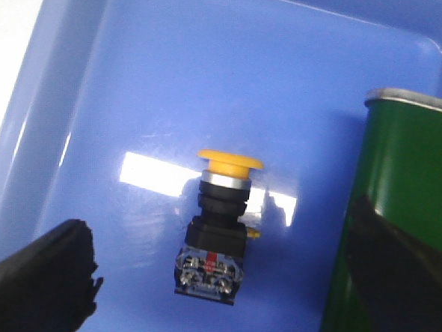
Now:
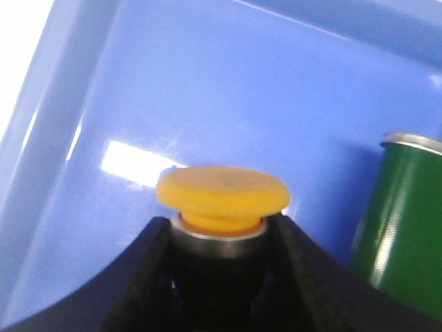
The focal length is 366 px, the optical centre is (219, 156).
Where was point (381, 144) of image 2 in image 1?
[365, 103]
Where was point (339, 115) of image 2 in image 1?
[329, 89]
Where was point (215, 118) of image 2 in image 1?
[205, 103]
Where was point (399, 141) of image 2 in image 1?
[381, 96]
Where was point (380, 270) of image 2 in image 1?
hidden
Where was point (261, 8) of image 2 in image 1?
out of view
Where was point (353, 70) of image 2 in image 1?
[339, 44]
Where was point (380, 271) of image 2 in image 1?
hidden
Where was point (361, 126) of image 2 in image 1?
[353, 98]
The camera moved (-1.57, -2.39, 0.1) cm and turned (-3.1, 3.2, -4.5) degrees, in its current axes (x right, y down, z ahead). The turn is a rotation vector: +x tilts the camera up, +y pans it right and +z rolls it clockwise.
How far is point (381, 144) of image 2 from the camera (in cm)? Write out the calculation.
In image 1: (365, 103)
Lens distortion: small
With the camera's turn undone = (365, 103) rotated by (3.1, -3.2, 4.5) degrees = (347, 95)
Parallax in y = 95 - 144 = -49 px
Pixels from centre = 95 - 156 = -61 px
Depth = (focal length × move down - pixels from centre × move ahead) / parallax = (366 × (-2.39) - (-61) × 0.1) / (-49) = (-874.74 - (-6.1)) / (-49) = -868.64 / (-49) = 17.7 cm
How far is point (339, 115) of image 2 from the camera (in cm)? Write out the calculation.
In image 1: (329, 89)
Lens distortion: small
With the camera's turn undone = (329, 89) rotated by (3.1, -3.2, 4.5) degrees = (314, 78)
Parallax in y = 78 - 115 = -37 px
Pixels from centre = 78 - 156 = -78 px
Depth = (focal length × move down - pixels from centre × move ahead) / parallax = (366 × (-2.39) - (-78) × 0.1) / (-37) = (-874.74 - (-7.8)) / (-37) = -866.94 / (-37) = 23.4 cm
